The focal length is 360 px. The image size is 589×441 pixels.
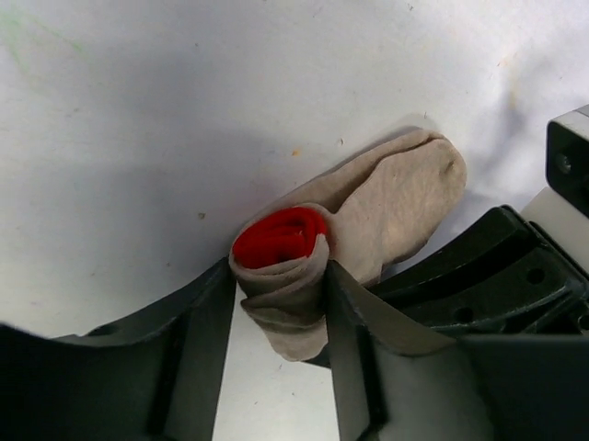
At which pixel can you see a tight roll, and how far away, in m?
(285, 275), 0.132 m

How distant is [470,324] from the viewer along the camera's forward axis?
15.4 cm

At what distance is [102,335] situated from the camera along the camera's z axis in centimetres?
6.9

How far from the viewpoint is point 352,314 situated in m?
0.088

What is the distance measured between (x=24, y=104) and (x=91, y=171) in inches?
0.91

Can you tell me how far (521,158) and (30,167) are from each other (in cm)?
26.8

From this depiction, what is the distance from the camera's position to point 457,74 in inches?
6.57

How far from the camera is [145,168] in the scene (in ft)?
0.374

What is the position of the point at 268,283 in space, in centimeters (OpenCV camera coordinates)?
(-0.9, 2.2, 13.3)

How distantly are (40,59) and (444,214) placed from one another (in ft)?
0.630

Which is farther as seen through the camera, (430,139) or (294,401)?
(294,401)

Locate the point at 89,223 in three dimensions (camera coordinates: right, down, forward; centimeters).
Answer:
(-6.5, 0.0, 11.3)

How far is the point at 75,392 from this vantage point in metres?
0.044

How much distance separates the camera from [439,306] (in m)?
0.166

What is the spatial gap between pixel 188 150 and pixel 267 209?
43 millimetres

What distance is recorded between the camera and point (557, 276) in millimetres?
143

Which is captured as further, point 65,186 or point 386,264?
point 386,264

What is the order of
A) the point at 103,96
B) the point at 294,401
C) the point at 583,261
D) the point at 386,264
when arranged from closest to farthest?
the point at 103,96 < the point at 583,261 < the point at 386,264 < the point at 294,401
